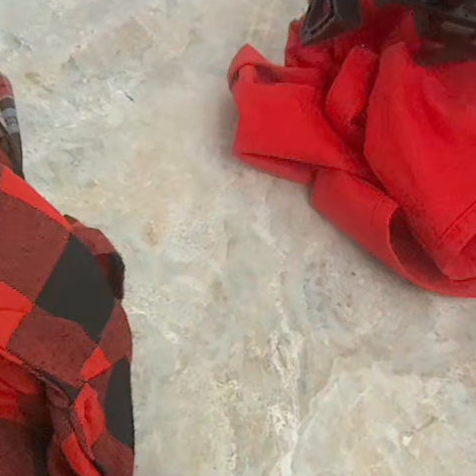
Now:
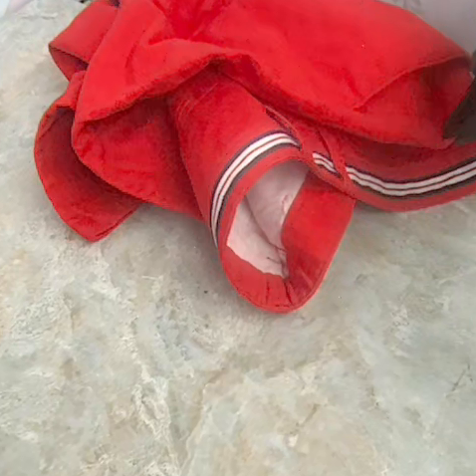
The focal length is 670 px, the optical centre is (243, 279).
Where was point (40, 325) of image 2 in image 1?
[198, 241]
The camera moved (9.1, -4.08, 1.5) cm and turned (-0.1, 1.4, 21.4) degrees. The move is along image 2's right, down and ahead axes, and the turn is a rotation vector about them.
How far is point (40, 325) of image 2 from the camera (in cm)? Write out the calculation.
Same point in image 1: (198, 241)
Lens distortion: small
Corrected for the turn = (198, 241) rotated by (0.1, -1.4, -21.4) degrees = (171, 262)
Disparity in x = 171 - 40 = 131 px
Pixels from centre = 171 - 243 = -72 px
Depth = (focal length × move right - pixels from centre × move ahead) / disparity = (670 × 9.1 - (-72) × 1.5) / 131 = (6097 - (-108)) / 131 = 6205 / 131 = 47.4 cm
